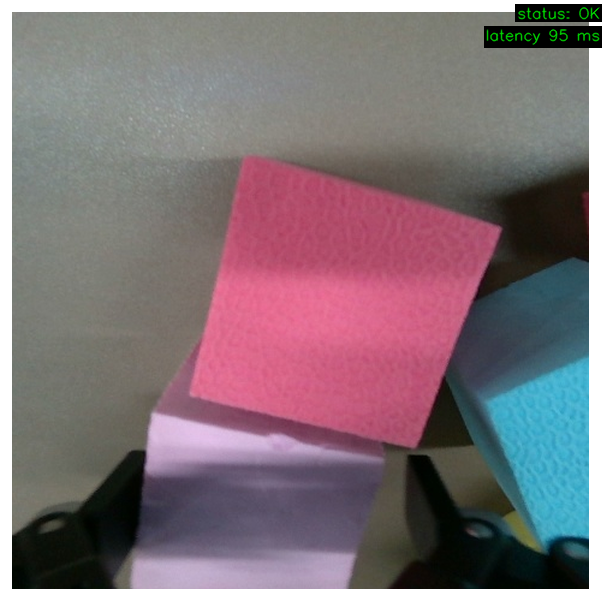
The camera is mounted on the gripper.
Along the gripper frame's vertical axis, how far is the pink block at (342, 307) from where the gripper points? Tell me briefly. The pink block at (342, 307) is 0.067 meters up.
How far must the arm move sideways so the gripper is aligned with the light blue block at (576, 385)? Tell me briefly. Maybe 0.076 meters right.
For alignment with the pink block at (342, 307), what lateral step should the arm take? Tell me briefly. Roughly 0.018 meters right.
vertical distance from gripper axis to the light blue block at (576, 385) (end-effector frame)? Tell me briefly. Go 0.047 meters up.
